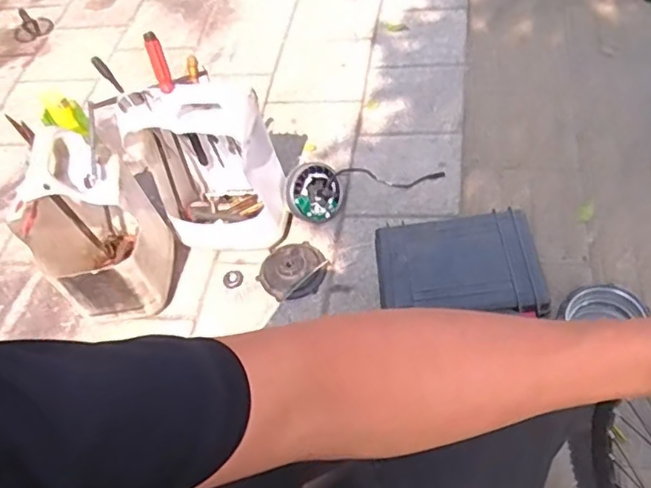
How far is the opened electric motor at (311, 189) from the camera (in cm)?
121.1
